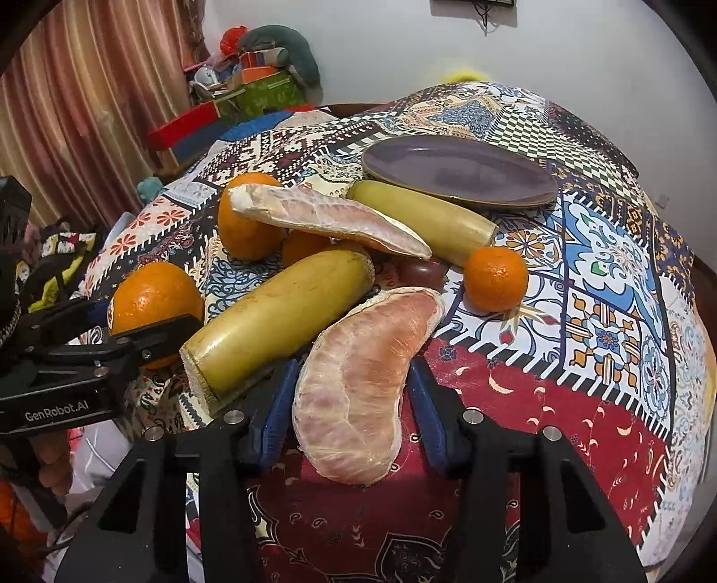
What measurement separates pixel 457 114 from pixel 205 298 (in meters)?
0.441

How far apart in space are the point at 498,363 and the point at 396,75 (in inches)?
62.08

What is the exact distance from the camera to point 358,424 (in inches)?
3.79

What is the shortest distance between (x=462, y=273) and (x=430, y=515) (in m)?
0.133

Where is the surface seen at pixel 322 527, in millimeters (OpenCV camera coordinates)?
(-10, 85, 76)

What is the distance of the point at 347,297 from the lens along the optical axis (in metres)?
0.140

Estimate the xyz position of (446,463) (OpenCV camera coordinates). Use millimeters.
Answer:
(27, 47, 65)

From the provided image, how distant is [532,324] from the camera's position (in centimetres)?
12.8

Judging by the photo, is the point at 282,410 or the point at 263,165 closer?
the point at 282,410

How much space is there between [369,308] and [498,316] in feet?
0.237

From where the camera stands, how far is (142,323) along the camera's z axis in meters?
0.117

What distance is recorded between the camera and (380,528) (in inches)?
2.90

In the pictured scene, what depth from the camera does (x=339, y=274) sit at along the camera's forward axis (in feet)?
0.449

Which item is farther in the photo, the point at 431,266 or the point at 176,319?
the point at 431,266

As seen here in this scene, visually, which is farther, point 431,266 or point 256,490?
point 431,266

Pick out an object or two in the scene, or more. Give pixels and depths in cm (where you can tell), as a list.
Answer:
- curtain (89, 111)
- purple oval plate (461, 170): 24.1 cm
- dark fruit (421, 271): 15.0 cm
- peeled pink pomelo segment (363, 381): 10.6 cm

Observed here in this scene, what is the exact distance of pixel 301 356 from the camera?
0.414 ft

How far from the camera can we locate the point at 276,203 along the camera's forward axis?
0.126 metres
